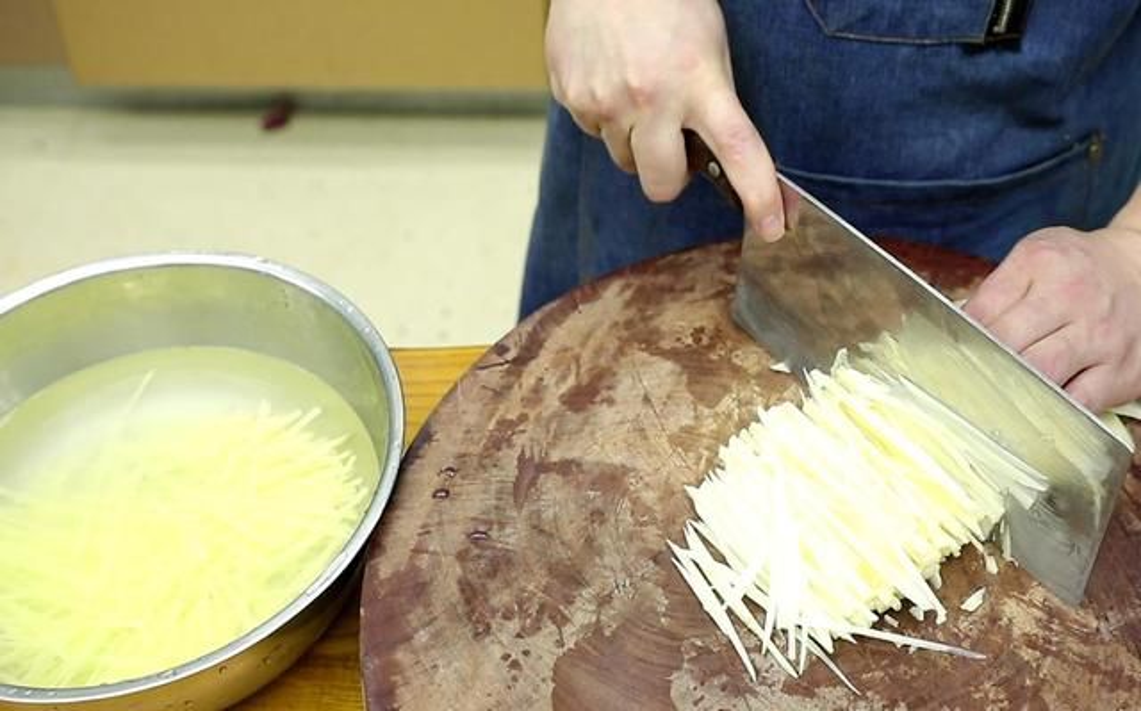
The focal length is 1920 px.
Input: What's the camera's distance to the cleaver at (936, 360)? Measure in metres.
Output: I'd estimate 0.909 metres.
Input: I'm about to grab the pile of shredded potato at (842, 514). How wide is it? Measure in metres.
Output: About 0.134 metres, judging by the image.
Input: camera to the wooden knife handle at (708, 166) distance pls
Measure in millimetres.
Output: About 960 millimetres from the camera.
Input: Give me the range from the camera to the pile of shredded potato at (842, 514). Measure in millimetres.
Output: Its depth is about 902 millimetres.
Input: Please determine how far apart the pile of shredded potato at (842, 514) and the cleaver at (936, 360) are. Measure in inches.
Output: 3.4 inches or so.
